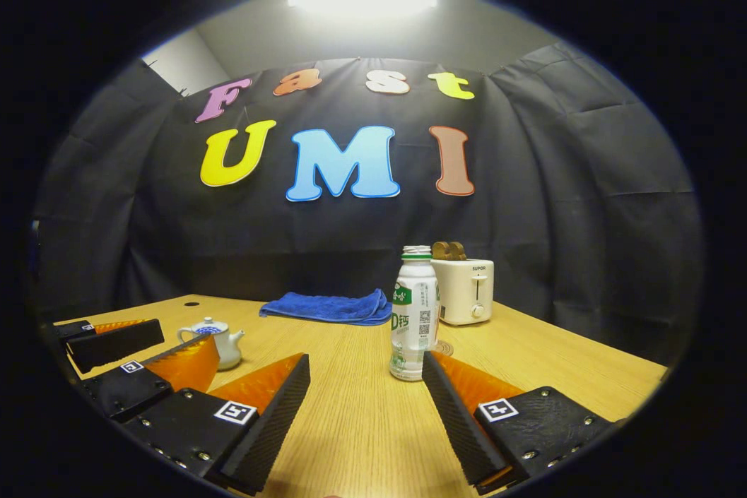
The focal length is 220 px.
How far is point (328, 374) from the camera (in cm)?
28.2
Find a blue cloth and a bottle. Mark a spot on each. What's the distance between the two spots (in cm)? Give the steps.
Blue cloth: at (365, 311), depth ≈ 54.2 cm
Bottle: at (415, 295), depth ≈ 25.7 cm
Difference in the image plane ≈ 11.4 cm
Depth difference = 54.2 - 25.7 = 28.5 cm
Straight-line distance = sqrt(difference in the image plane^2 + depth difference^2) = sqrt(11.4^2 + 28.5^2) = 30.7 cm
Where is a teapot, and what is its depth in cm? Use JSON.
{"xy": [210, 327], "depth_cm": 25.8}
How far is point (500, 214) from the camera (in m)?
0.681
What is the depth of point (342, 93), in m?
0.676
